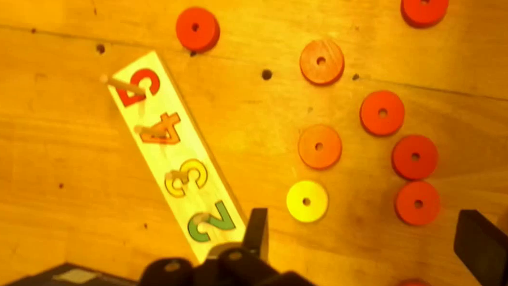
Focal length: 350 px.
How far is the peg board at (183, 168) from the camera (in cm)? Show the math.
Actual span ~ 17.8 cm
Edges: (129, 64), (222, 242)
Apparent span = sqrt((222 - 129)**2 + (242 - 64)**2) = 201 px
Depth = focal length * actual span / apparent span = 350 * 17.8 / 201 = 31.0 cm
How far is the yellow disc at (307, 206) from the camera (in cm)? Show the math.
Actual span ~ 3.6 cm
Edges: (307, 180), (307, 222)
Apparent span = 222 - 180 = 42 px
Depth = focal length * actual span / apparent span = 350 * 3.6 / 42 = 30.0 cm
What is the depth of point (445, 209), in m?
0.298
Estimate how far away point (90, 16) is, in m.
0.324
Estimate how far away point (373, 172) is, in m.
0.303
